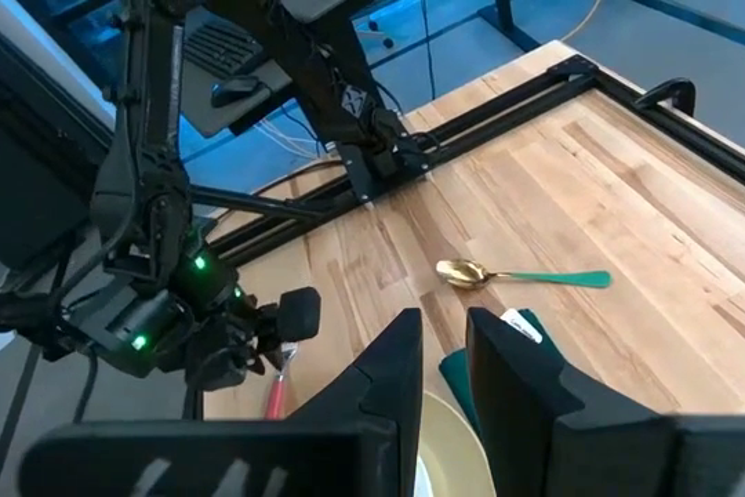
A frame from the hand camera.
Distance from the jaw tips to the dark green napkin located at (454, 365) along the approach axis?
320 mm
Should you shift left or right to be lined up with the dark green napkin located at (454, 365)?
right
